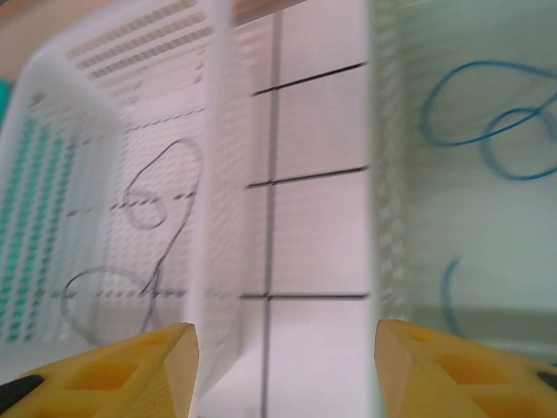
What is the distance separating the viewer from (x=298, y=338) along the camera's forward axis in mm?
262

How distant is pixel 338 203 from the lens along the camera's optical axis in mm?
277

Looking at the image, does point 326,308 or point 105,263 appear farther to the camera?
point 105,263

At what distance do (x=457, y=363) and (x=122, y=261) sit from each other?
1.154 ft

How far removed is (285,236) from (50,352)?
0.260 m

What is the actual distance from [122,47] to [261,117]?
16.0cm

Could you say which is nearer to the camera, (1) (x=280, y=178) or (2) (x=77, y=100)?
(1) (x=280, y=178)

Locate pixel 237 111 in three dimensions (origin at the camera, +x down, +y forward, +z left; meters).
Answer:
(-0.083, 0.283, 0.034)

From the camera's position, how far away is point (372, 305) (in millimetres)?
245

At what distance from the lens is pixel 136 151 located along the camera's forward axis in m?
0.398

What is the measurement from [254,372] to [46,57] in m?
0.372

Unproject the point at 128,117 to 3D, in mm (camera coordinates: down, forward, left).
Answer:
(-116, 418, 183)

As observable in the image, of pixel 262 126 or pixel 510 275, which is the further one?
pixel 262 126

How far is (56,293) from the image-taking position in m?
0.346

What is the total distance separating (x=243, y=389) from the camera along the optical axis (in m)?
0.270

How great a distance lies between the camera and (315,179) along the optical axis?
292 millimetres

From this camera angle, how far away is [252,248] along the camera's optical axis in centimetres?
29.8
